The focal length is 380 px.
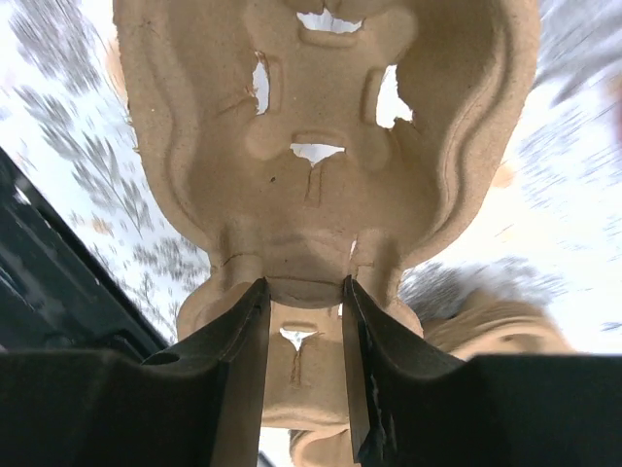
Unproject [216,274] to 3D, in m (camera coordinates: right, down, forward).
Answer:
(-0.034, 0.013, 0.137)

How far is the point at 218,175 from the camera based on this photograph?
0.415 feet

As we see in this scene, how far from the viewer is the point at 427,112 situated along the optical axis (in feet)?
0.359

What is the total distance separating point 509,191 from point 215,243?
207mm

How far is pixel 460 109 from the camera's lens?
9.8cm

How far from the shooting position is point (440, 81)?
0.338ft

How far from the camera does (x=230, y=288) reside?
0.448 feet

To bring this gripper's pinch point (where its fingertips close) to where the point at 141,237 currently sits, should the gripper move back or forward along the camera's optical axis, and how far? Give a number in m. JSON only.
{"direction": "forward", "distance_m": 0.121}

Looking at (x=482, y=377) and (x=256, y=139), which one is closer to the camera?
(x=482, y=377)

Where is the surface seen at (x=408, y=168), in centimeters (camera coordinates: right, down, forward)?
(3.2, -2.3, 12.5)

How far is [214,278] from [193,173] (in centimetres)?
4.0

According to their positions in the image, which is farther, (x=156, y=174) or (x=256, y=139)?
(x=256, y=139)

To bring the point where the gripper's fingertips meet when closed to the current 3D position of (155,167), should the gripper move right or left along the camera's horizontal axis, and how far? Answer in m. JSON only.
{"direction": "left", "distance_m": 0.044}

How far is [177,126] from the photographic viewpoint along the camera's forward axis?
4.15 inches

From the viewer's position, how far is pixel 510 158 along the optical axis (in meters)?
0.241

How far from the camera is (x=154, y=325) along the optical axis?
0.309 m

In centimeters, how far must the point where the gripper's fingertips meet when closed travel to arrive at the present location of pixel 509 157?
17.2

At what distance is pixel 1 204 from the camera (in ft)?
0.858

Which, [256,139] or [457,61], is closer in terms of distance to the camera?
[457,61]

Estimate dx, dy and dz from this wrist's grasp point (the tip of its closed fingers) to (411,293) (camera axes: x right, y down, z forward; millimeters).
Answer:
(78, 23, 142)

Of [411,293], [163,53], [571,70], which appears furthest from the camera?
[411,293]

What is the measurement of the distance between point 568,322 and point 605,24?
0.214 meters

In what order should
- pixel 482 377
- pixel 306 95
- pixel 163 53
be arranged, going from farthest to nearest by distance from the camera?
pixel 306 95
pixel 163 53
pixel 482 377

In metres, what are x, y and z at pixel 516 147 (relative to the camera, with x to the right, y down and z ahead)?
(0.129, -0.057, 0.238)

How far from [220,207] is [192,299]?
38mm

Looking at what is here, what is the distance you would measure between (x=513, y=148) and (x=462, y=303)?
12.2 cm
